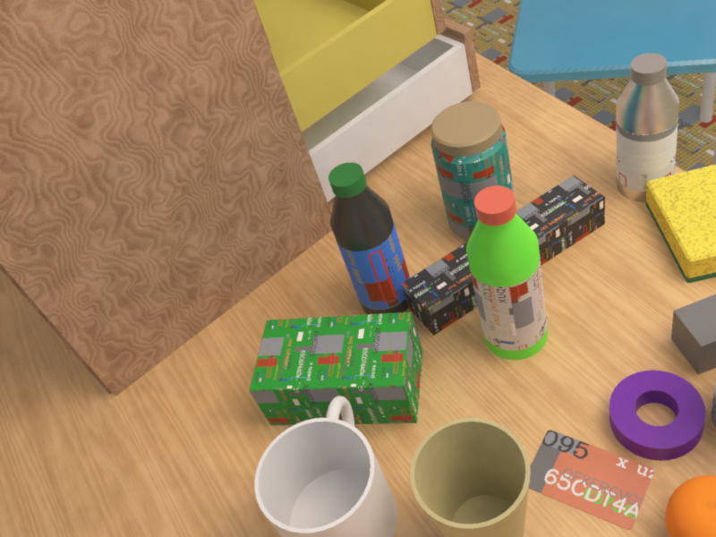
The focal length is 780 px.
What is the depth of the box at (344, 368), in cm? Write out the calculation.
True size ≈ 14.5 cm
Edge pixels: (254, 370), (420, 367)
Size in pixels = √((420 - 254)² + (370 - 367)²) = 166 px
Distance = focal length × true size / size in pixels = 780 × 14.5 / 166 = 68.1 cm
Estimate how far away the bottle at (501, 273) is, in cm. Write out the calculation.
True size ≈ 5.4 cm
Edge pixels: (472, 277), (540, 268)
Size in pixels = √((540 - 472)² + (277 - 268)²) = 69 px
Distance = focal length × true size / size in pixels = 780 × 5.4 / 69 = 61.0 cm
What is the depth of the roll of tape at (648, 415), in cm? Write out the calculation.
True size ≈ 6.9 cm
Edge pixels: (609, 415), (704, 415)
Size in pixels = 704 - 609 = 95 px
Distance = focal length × true size / size in pixels = 780 × 6.9 / 95 = 56.7 cm
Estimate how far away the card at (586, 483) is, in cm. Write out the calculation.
True size ≈ 5.2 cm
Edge pixels: (577, 508), (600, 448)
Size in pixels = √((600 - 577)² + (508 - 448)²) = 64 px
Distance = focal length × true size / size in pixels = 780 × 5.2 / 64 = 63.4 cm
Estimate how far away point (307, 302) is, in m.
0.80
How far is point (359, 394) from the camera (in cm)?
64.9
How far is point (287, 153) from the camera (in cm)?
76.7
